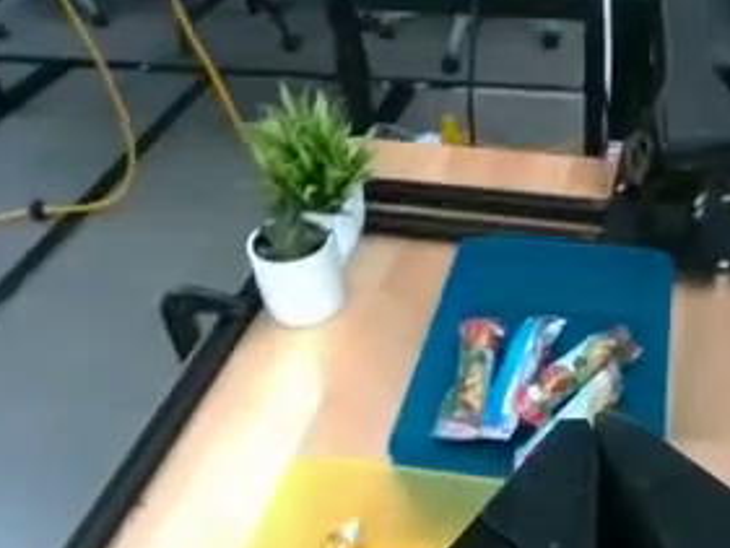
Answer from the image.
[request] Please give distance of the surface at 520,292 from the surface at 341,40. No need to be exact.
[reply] 1.8 metres.
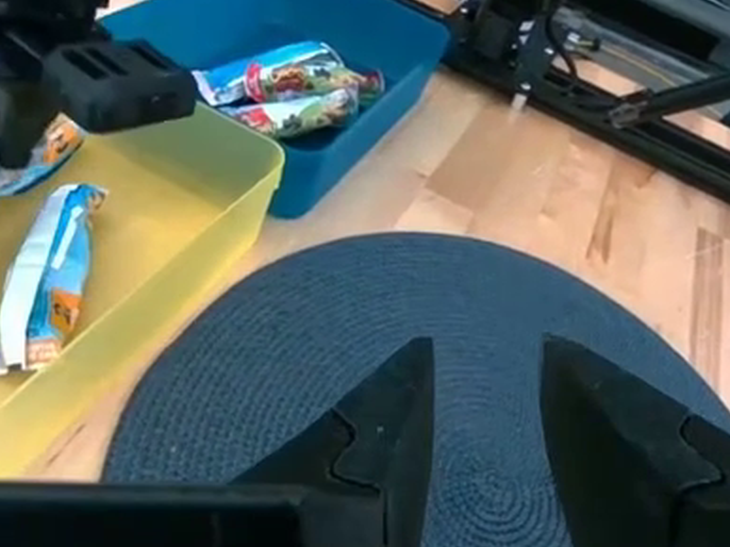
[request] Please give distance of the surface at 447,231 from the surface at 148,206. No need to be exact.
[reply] 0.2 metres.
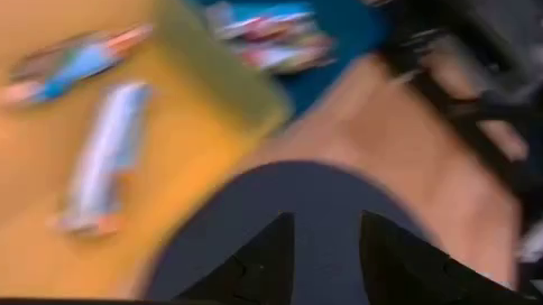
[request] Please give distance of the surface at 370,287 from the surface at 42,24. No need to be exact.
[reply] 0.3 metres.
